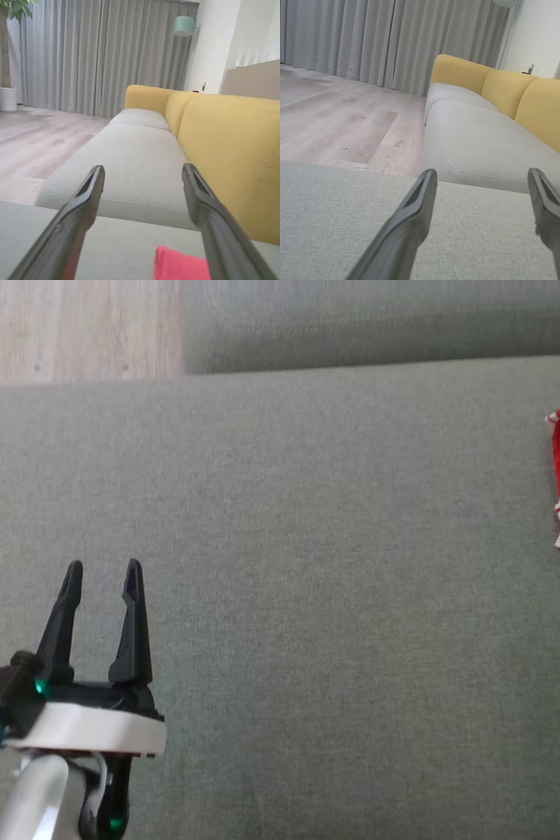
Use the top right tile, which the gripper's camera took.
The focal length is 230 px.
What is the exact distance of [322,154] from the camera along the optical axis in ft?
4.215

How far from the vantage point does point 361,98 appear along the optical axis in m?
2.646

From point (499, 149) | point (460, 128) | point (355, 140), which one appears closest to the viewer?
point (499, 149)

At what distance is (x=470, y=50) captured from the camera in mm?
3468

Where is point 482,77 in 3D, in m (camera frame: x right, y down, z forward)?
(0.726, -0.749, 2.684)

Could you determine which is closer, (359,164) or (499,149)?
(499,149)

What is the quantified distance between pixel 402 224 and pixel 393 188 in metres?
0.310

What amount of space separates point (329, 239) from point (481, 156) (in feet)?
1.549

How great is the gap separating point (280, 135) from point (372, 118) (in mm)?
731

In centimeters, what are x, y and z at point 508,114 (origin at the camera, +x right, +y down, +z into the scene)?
(66.7, -20.3, 168.6)

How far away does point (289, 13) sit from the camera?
3421 mm

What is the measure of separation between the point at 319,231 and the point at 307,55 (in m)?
3.775

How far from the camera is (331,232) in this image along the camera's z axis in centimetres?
27.0

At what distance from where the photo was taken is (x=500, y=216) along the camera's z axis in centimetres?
32.8

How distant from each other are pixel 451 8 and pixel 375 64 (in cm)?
132.9

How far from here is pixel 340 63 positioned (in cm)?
360.2

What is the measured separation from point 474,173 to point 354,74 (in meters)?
3.388

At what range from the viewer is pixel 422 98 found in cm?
349.5

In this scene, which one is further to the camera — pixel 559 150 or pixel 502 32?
pixel 502 32

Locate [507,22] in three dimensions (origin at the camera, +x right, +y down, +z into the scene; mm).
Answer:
(1273, -1766, 3318)

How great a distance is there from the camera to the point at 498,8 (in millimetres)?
3273

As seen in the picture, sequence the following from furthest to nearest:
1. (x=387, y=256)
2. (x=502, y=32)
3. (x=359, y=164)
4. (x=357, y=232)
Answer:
(x=502, y=32), (x=359, y=164), (x=357, y=232), (x=387, y=256)

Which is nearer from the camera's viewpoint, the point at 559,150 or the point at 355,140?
the point at 559,150
